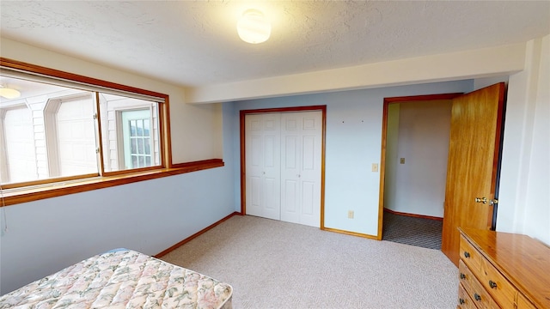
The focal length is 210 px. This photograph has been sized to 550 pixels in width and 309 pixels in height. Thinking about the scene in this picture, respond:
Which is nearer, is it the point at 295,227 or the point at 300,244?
the point at 300,244

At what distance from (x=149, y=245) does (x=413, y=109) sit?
4663mm

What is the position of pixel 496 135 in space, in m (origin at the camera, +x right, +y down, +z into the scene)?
(1.95, -0.17, 1.83)

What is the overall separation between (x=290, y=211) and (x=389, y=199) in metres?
2.11

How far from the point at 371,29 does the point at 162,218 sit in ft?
9.38

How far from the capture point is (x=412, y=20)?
4.30 feet

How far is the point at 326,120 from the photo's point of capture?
10.3ft

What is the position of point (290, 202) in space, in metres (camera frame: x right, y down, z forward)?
(0.26, 0.82, 3.54)

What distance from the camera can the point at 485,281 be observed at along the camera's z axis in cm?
127

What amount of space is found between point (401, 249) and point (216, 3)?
3222 millimetres

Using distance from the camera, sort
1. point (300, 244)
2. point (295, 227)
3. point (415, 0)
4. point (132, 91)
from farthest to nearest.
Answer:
point (295, 227)
point (300, 244)
point (132, 91)
point (415, 0)

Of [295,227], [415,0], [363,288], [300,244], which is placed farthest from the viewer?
[295,227]

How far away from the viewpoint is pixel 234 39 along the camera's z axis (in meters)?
1.56

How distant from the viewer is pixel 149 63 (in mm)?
2059

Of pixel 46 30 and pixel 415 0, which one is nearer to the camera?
pixel 415 0

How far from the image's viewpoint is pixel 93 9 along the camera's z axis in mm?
1199

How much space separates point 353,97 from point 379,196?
4.77 ft

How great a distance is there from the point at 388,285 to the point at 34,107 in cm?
361

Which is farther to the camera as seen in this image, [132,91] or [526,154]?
[132,91]

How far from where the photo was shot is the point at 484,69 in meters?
1.72

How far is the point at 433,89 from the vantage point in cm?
257

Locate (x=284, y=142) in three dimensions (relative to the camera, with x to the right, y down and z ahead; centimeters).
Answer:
(17, -21, 351)

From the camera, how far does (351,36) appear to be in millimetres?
1527
